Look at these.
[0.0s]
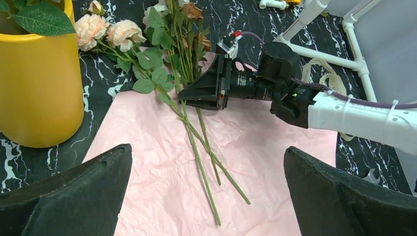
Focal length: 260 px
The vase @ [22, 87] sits 9.8 inches from the camera.
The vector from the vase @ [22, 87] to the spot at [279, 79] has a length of 15.7 inches.
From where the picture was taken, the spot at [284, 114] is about 19.3 inches away.
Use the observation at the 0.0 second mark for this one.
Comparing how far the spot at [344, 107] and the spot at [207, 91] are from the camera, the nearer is the spot at [344, 107].
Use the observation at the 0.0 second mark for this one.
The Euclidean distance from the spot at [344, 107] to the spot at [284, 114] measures 4.1 inches.
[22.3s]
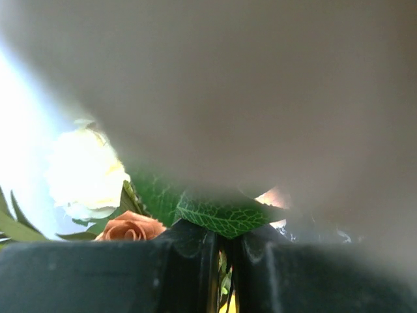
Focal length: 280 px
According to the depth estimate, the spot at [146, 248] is 1.3 inches from the camera.
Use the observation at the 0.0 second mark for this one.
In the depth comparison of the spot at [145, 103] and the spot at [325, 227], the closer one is the spot at [325, 227].
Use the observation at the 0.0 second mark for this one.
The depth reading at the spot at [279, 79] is 19.3 inches.
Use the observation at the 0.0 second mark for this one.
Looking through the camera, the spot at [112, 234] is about 4.8 inches away.
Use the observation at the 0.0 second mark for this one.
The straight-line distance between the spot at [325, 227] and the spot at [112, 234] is 3.7 inches.
